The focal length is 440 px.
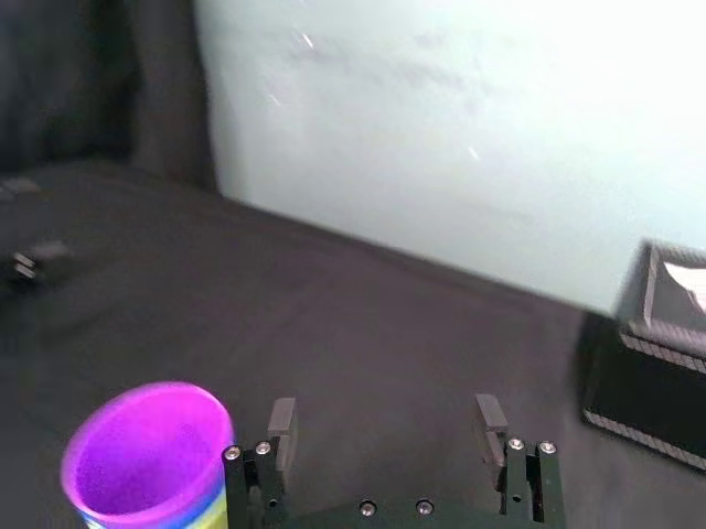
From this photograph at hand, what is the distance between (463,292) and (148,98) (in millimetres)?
691

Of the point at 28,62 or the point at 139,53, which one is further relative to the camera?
the point at 139,53

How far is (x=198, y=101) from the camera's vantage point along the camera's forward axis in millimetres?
785

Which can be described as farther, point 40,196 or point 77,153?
point 77,153

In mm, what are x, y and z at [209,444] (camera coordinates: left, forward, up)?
(74, 216, -87)

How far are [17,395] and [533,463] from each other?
376mm

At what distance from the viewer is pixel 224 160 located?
102.1 cm

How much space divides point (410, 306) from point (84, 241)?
1.340 feet

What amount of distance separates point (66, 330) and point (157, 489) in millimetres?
251

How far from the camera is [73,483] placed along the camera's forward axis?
17.5 cm

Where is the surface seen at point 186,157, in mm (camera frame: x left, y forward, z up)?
(323, 822, 218)

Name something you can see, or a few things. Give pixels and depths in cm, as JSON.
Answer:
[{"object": "purple cup", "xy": [147, 452], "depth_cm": 21.7}]

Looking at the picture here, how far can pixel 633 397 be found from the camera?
285 millimetres

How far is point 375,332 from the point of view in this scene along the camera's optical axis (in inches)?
15.83

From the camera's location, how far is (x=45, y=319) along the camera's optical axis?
410 millimetres

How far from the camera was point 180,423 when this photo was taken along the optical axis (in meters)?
0.220

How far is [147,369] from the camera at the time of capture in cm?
36.0

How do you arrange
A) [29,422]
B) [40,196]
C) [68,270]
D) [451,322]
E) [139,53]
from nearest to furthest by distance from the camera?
[29,422]
[451,322]
[68,270]
[40,196]
[139,53]
